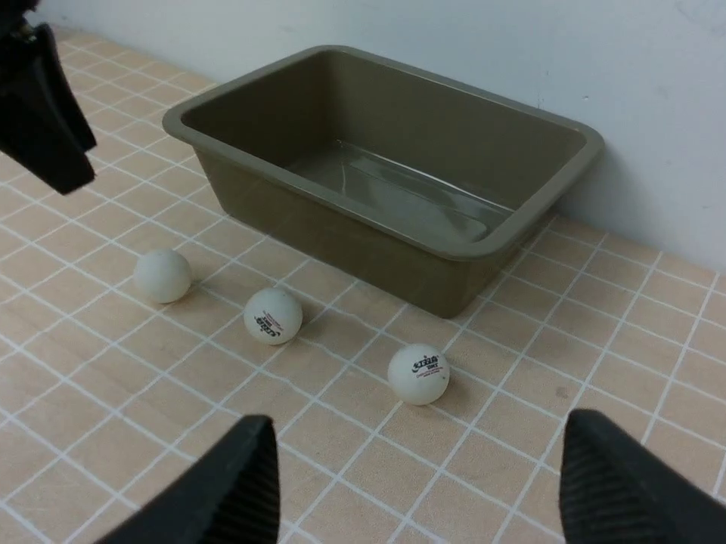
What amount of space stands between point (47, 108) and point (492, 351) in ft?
1.032

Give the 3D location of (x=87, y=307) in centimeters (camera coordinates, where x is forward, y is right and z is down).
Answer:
(51.5, -20.1, 2.6)

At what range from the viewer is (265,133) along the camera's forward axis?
0.641 meters

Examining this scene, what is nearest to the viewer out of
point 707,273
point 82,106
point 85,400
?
point 85,400

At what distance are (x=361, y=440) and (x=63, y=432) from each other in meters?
0.180

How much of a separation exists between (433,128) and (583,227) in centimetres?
16.5

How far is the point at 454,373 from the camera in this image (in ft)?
1.533

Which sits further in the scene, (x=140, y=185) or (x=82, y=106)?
(x=82, y=106)

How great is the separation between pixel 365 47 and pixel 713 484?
0.487m

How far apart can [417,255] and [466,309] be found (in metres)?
0.080

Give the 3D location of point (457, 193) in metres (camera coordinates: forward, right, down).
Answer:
(0.645, 0.090, -0.075)

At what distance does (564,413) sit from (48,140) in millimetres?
347

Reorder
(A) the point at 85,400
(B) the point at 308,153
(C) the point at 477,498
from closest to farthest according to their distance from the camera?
1. (C) the point at 477,498
2. (A) the point at 85,400
3. (B) the point at 308,153

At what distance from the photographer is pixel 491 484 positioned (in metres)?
0.399

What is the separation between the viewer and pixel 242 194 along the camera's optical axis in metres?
0.564

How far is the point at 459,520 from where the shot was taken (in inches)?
14.94

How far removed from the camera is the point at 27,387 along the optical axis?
453mm

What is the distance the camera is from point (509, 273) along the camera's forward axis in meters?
0.555

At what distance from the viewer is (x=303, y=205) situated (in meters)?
0.513

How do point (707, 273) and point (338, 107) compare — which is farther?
point (338, 107)

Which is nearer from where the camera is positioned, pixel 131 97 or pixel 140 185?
pixel 140 185

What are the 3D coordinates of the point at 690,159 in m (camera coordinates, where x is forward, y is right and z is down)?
(0.534, 0.259, -0.090)

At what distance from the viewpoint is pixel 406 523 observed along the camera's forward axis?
14.91 inches
